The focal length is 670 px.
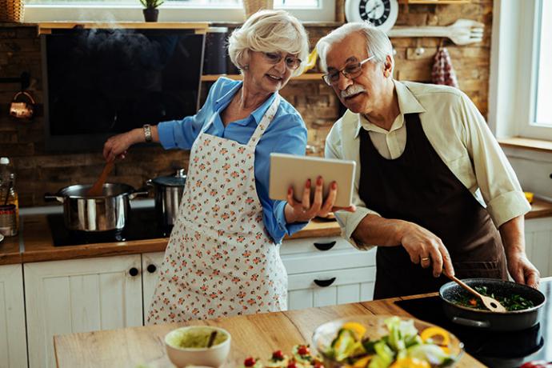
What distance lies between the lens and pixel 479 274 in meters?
2.05

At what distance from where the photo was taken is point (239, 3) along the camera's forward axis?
10.9 feet

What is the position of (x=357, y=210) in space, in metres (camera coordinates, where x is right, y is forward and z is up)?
(0.24, 1.99, -0.08)

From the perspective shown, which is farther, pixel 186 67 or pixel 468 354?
pixel 186 67

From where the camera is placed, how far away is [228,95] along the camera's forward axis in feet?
7.34

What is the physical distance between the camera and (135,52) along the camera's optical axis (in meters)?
2.95

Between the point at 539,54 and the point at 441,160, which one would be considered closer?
the point at 441,160

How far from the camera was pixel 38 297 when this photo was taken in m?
2.58

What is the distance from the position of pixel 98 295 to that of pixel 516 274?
1.62 metres

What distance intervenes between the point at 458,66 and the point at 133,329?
2.70m

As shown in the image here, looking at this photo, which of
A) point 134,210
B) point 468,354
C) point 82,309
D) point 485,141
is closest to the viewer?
point 468,354

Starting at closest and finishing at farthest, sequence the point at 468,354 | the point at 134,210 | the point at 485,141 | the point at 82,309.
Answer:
the point at 468,354, the point at 485,141, the point at 82,309, the point at 134,210

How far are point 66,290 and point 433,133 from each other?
5.07 ft

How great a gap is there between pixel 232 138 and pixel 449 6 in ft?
6.57

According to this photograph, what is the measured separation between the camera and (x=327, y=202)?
1539 millimetres

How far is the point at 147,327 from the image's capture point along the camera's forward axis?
5.11 ft

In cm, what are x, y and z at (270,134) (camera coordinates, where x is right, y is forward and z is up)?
(-2, 207, 16)

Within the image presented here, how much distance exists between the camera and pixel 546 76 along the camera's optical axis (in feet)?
11.9

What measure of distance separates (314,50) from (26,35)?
4.36 feet

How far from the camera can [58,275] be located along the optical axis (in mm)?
2600

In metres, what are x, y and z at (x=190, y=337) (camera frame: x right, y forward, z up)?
(-0.16, 1.22, -0.28)

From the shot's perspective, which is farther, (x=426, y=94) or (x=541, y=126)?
(x=541, y=126)

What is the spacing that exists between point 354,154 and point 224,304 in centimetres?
63
